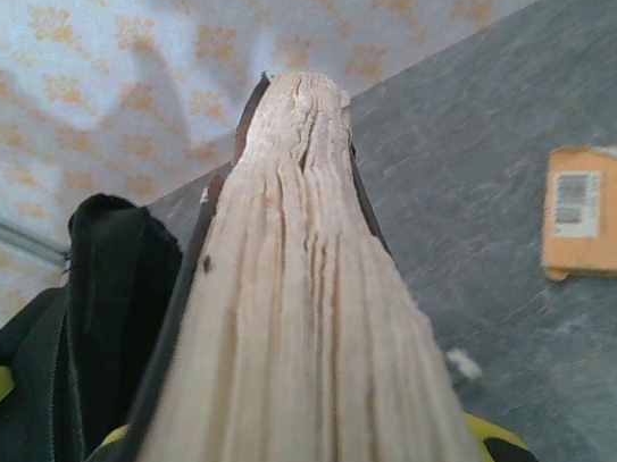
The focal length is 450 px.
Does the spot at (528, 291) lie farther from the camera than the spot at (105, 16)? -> No
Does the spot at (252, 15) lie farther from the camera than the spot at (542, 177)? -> Yes
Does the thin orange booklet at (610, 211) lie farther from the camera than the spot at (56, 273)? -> No
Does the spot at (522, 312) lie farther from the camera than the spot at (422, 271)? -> No
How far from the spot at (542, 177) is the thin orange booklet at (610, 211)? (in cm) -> 7.6 cm
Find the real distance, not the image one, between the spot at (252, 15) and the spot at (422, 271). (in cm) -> 34.9 cm
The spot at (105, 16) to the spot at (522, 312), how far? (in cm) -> 53.8 cm
